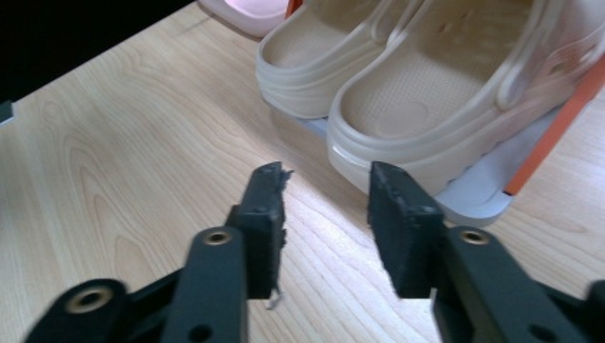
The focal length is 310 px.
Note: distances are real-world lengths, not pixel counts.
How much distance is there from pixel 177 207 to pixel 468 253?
0.766 feet

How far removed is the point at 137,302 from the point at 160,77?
0.373 meters

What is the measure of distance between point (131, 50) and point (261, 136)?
291mm

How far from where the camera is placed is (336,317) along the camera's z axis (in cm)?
18.1

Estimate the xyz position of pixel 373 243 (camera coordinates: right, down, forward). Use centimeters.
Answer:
(4.7, 4.8, 20.4)

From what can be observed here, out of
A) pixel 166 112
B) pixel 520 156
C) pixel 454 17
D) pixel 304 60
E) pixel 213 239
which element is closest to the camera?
pixel 213 239

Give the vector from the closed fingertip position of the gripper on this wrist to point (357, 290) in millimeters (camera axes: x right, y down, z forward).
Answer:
(25, 66, 76)

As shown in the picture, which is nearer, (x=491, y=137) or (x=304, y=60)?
(x=491, y=137)

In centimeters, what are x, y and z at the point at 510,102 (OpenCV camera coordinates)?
(11.9, -3.9, 17.6)

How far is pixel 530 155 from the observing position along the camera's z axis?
0.179 meters

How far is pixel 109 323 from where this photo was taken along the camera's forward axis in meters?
0.052

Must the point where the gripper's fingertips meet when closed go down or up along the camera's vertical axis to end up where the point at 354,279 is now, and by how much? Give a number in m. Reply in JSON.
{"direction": "down", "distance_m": 0.061}

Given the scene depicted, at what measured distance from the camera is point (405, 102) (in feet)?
0.702

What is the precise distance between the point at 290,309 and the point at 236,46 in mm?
321

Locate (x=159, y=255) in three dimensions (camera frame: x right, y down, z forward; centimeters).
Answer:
(-10.6, 6.3, 23.0)

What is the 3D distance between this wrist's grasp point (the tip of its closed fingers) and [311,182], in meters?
0.130

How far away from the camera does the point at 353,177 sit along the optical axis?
0.636 ft

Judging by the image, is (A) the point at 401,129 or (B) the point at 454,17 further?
(B) the point at 454,17

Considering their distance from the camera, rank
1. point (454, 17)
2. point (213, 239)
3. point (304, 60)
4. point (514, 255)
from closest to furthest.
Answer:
point (213, 239), point (514, 255), point (454, 17), point (304, 60)

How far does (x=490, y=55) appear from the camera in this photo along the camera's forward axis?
0.750ft

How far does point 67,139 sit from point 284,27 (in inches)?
10.61

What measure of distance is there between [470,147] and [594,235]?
0.088 meters

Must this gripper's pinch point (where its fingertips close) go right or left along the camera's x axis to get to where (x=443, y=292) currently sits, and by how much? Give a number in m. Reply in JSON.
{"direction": "right", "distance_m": 0.024}

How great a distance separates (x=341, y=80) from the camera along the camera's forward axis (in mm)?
245

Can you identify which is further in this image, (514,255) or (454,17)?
(454,17)

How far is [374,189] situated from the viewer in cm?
9.9

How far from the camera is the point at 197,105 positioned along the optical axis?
1.084ft
